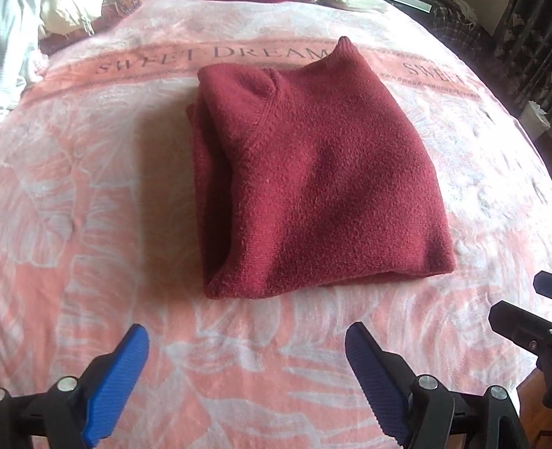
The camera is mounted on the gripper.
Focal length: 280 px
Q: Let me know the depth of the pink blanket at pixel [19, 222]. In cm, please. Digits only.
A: 22.5
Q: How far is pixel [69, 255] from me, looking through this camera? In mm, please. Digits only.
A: 220
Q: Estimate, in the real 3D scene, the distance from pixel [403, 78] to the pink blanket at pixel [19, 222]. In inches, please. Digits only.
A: 25.0
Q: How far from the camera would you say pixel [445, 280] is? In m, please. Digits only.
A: 0.251
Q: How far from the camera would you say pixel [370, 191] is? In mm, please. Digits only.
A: 224
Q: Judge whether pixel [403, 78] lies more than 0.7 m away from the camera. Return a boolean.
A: false
